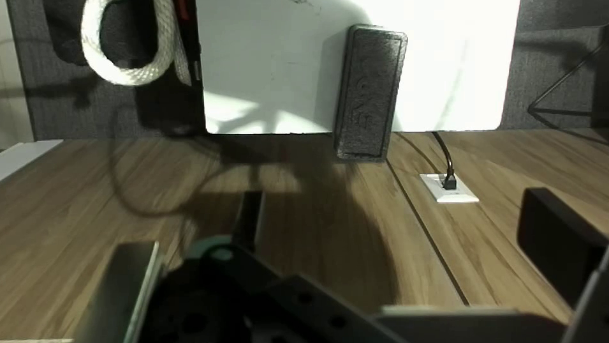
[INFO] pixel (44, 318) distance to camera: 64 cm
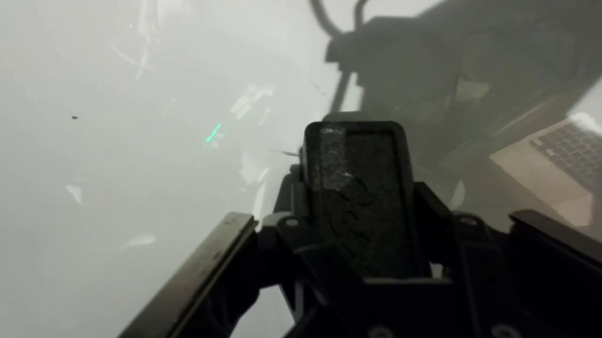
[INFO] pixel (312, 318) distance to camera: 8 cm
